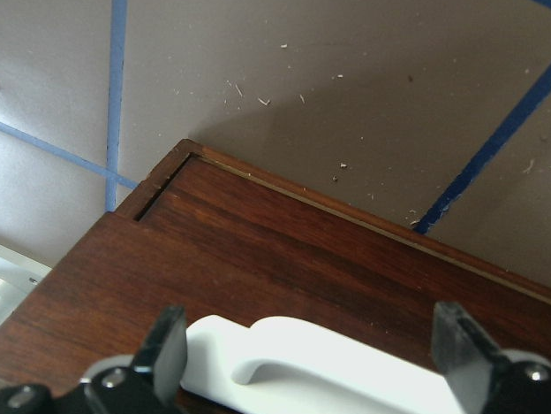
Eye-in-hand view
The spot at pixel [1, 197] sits 0.427 metres from the camera.
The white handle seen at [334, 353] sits 0.145 metres from the camera.
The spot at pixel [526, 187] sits 0.246 metres from the camera.
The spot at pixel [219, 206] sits 0.249 metres from the camera.
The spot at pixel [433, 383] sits 0.144 metres from the camera.
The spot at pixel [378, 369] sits 0.144 metres from the camera.
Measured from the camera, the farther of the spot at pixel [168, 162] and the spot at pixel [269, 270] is the spot at pixel [168, 162].
